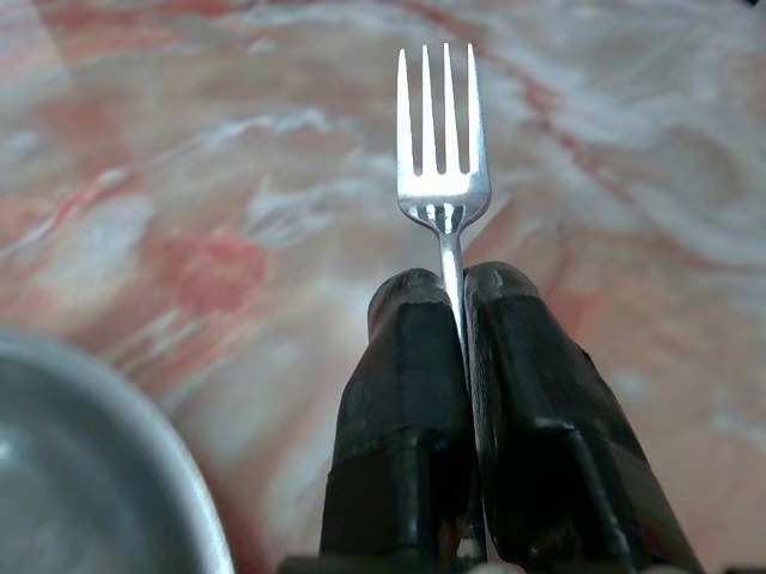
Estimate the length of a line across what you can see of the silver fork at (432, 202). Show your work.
Real size: about 2.3 cm
Edge pixels: (399, 202), (488, 202)
Apparent size = 488 - 399 = 89 px
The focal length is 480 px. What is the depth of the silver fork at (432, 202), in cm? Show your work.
Depth = focal length * real size / apparent size = 480 * 2.3 / 89 = 12.4 cm
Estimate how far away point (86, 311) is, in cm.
16.8
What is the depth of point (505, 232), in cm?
19.4
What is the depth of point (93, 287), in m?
0.17
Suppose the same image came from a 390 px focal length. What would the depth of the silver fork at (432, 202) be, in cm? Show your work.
Depth = focal length * real size / apparent size = 390 * 2.3 / 89 = 10.1 cm
